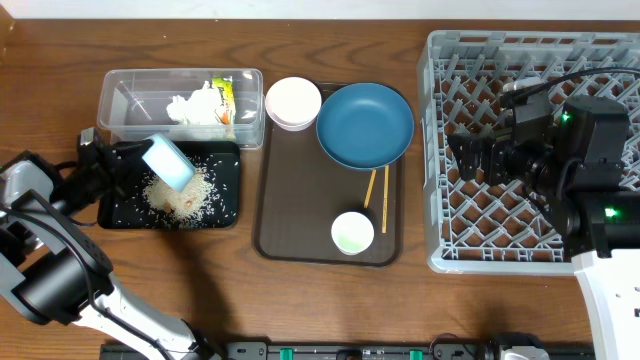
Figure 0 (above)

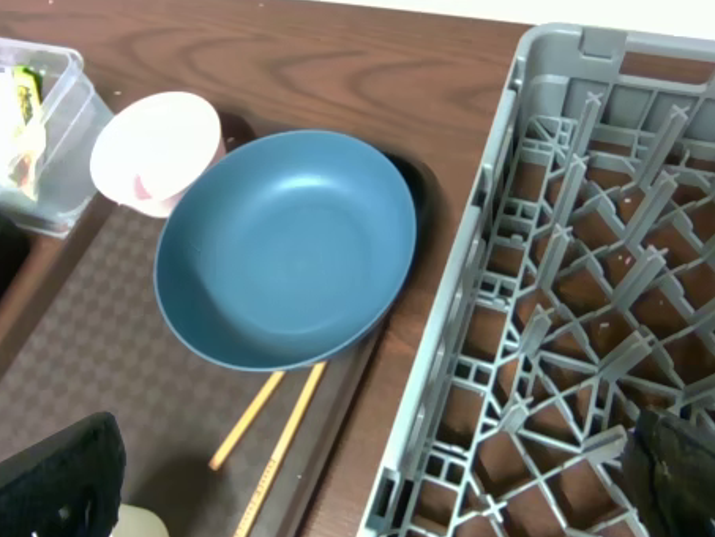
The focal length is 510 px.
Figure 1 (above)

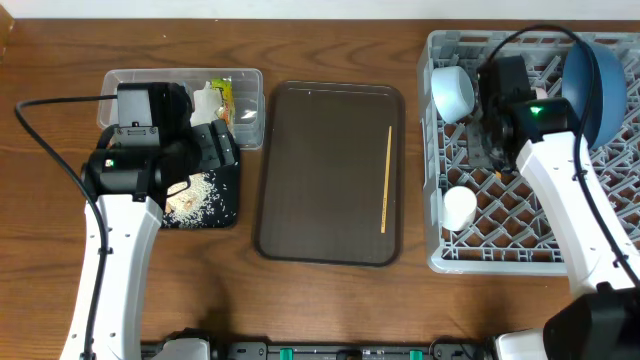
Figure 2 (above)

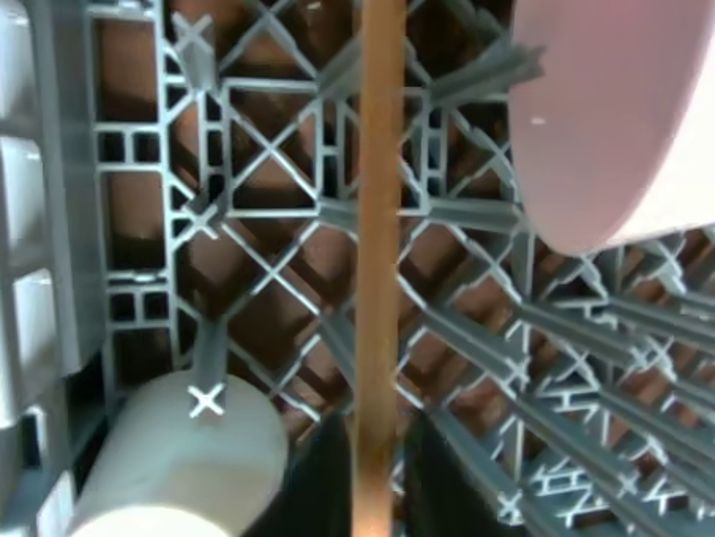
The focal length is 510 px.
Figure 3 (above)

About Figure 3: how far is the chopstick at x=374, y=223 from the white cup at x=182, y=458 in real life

118 mm

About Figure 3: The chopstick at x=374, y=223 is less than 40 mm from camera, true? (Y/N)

N

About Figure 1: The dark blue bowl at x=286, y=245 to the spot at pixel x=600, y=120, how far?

280 mm

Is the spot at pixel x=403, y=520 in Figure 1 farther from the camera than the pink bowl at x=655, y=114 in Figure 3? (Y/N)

Y

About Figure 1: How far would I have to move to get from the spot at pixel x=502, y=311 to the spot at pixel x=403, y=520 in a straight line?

158 mm

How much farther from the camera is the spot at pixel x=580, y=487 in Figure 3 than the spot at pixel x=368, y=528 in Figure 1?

42 mm

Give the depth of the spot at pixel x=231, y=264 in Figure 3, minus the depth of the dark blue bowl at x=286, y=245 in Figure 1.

-196 mm

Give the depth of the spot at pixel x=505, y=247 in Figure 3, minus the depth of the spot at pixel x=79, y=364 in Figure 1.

-168 mm

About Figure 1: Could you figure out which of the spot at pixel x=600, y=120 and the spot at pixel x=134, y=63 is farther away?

the spot at pixel x=134, y=63

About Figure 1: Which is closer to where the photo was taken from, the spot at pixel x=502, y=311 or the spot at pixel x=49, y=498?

the spot at pixel x=49, y=498

